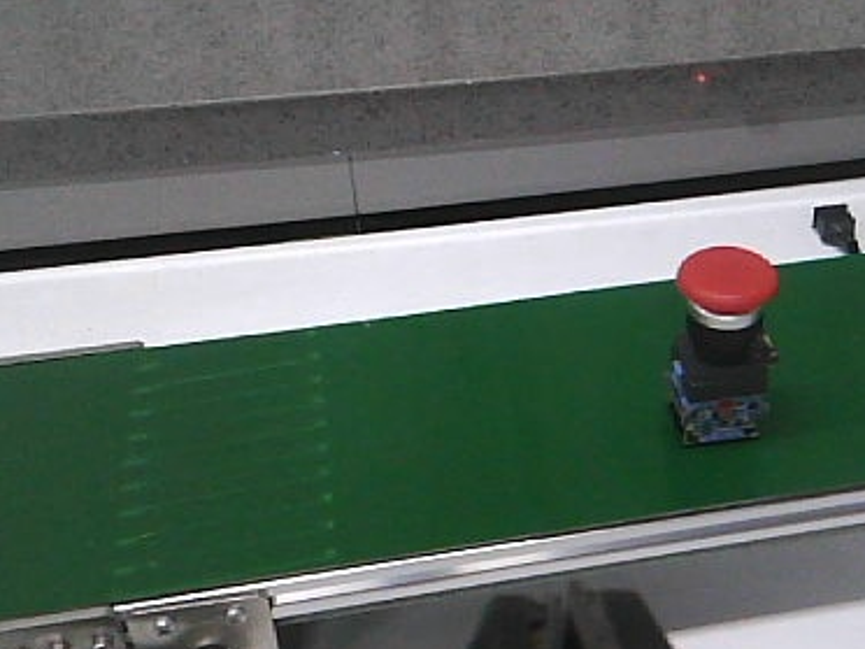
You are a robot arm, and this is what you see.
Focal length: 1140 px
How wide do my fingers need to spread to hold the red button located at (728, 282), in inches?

The red button located at (728, 282): about 1.4 in.

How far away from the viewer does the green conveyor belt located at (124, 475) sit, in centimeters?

Looks like 45.4 cm.

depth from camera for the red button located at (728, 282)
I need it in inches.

It's about 16.8 in away.

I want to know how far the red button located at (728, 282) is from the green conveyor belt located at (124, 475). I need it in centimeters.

Around 24.9 cm, point to point.

